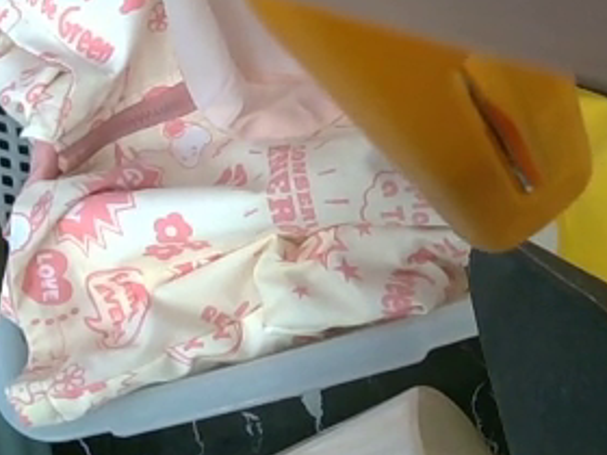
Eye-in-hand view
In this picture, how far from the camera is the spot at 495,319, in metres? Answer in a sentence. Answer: Relative to the camera, the spot at 495,319 sits at a depth of 0.139 metres.
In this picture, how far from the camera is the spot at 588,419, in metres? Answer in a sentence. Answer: Relative to the camera, the spot at 588,419 sits at a depth of 0.105 metres.
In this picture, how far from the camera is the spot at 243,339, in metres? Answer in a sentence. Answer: Relative to the camera, the spot at 243,339 sits at a depth of 0.373 metres.
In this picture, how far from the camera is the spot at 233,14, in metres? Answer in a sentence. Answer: Relative to the camera, the spot at 233,14 sits at a depth of 0.297 metres.
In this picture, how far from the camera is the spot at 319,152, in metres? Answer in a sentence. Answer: Relative to the camera, the spot at 319,152 sits at a depth of 0.343 metres.
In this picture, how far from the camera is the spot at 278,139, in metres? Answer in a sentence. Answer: Relative to the camera, the spot at 278,139 sits at a depth of 0.353 metres.
